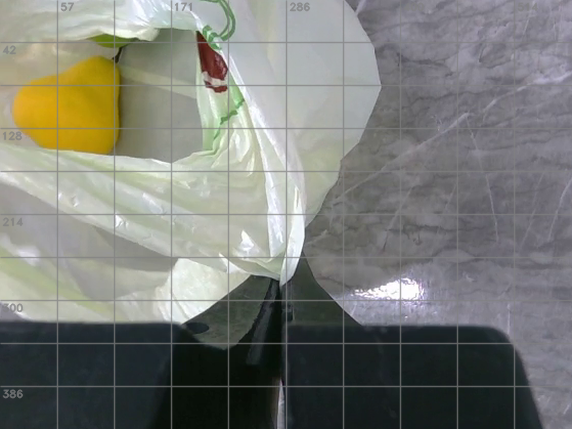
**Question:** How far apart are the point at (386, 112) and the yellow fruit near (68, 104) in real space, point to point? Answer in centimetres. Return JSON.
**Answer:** {"result_cm": 23.0}

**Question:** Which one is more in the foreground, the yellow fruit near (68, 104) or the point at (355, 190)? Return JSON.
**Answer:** {"result": "point at (355, 190)"}

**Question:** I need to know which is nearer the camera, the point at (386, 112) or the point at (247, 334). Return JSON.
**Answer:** {"result": "point at (247, 334)"}

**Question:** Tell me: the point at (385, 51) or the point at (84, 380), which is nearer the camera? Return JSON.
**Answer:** {"result": "point at (84, 380)"}

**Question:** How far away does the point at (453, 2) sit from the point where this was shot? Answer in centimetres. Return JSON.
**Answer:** {"result_cm": 20.6}

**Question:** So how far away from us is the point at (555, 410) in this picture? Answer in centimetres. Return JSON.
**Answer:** {"result_cm": 19.5}

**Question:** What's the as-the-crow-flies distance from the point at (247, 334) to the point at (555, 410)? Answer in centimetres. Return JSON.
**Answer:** {"result_cm": 20.2}

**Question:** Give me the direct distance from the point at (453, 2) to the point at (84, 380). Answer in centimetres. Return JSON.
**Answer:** {"result_cm": 23.9}

